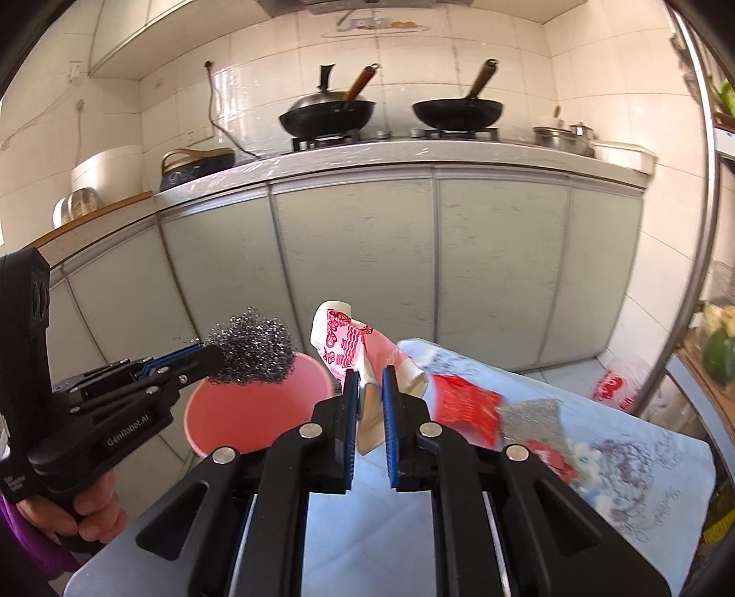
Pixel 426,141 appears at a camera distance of 54.9 centimeters.
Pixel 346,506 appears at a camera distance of 22.5 centimeters.
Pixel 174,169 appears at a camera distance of 68.6 centimeters.
